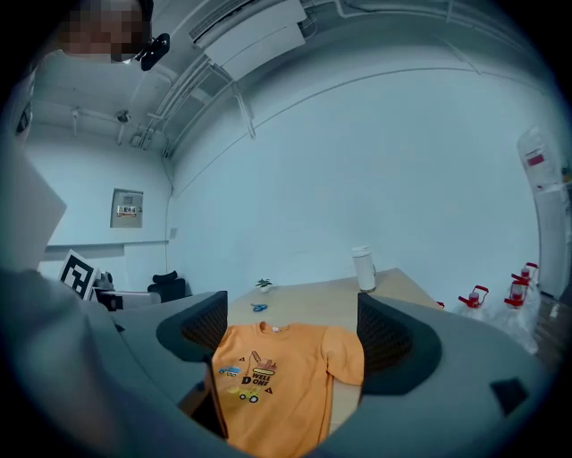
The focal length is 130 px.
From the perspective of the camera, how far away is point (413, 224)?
0.59 metres

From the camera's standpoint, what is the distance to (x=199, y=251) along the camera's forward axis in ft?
4.52

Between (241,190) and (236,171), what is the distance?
217 mm

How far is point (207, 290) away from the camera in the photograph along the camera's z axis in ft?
4.37

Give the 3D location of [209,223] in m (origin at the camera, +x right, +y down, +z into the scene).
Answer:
(-0.803, -0.056, 1.294)

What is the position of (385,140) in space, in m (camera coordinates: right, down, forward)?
(0.614, -0.546, 0.644)

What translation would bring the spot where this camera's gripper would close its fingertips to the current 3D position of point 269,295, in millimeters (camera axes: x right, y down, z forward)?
(-101, 360, 675)

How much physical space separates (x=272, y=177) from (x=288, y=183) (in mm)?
149

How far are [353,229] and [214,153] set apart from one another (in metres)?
1.56

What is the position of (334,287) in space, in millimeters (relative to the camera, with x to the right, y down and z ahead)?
(255, 316, 669)

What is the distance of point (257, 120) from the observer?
105.4cm

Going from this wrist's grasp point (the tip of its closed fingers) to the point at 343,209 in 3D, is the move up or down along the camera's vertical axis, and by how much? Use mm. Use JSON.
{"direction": "up", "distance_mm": 165}

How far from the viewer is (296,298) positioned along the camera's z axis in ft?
2.16

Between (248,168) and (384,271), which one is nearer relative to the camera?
(384,271)

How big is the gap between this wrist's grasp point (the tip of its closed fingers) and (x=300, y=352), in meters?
0.30

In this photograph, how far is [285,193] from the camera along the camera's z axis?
929mm

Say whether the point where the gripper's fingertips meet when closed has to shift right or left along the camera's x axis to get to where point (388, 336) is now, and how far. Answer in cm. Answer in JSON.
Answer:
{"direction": "right", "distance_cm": 5.5}

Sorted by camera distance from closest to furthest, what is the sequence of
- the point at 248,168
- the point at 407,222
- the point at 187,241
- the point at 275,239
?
the point at 407,222 → the point at 275,239 → the point at 248,168 → the point at 187,241

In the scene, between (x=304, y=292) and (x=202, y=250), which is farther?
(x=202, y=250)

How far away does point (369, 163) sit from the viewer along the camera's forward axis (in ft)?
2.29

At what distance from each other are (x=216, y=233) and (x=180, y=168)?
1.42 metres

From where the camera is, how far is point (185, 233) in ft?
5.02

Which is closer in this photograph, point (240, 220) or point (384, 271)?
point (384, 271)

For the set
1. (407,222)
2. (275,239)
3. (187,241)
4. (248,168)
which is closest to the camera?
(407,222)

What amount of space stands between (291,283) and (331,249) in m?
0.36

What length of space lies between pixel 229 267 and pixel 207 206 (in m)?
0.69

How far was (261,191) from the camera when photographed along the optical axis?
1.02 metres
